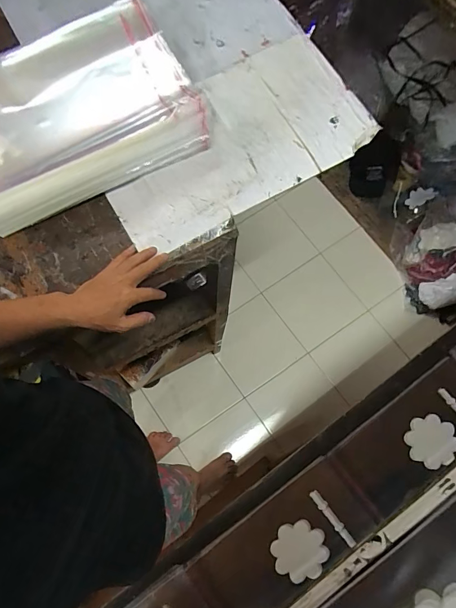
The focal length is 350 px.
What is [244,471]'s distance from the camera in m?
1.183

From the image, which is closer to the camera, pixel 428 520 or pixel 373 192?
pixel 428 520

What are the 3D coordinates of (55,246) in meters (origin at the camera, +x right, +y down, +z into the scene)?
(-0.286, -0.089, 0.590)

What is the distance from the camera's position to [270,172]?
0.648 meters

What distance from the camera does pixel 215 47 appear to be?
765mm

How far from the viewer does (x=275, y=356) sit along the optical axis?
4.552 ft

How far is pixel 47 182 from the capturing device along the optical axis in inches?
23.29

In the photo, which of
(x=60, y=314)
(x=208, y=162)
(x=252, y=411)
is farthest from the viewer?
(x=252, y=411)

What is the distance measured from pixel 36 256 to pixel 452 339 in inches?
37.64

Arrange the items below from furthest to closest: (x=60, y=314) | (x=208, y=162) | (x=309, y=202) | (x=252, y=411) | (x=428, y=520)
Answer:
(x=309, y=202), (x=252, y=411), (x=208, y=162), (x=60, y=314), (x=428, y=520)

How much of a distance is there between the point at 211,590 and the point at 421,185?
1.716 metres

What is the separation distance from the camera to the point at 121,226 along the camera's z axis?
0.609 m

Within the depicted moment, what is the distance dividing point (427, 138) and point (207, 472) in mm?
1654

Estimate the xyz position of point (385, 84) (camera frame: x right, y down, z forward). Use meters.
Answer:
(0.704, -0.966, 1.836)

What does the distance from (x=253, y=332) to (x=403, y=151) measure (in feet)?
3.377

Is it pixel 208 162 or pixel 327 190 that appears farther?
pixel 327 190

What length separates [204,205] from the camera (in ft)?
2.031

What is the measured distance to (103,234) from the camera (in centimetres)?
60.4

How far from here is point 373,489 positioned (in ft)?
2.496

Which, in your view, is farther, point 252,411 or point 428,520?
point 252,411

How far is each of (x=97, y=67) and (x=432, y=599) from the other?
3.056ft

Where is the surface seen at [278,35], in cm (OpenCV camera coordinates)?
(9.2, -50.2, 78.0)

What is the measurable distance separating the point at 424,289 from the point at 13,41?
1.479 metres
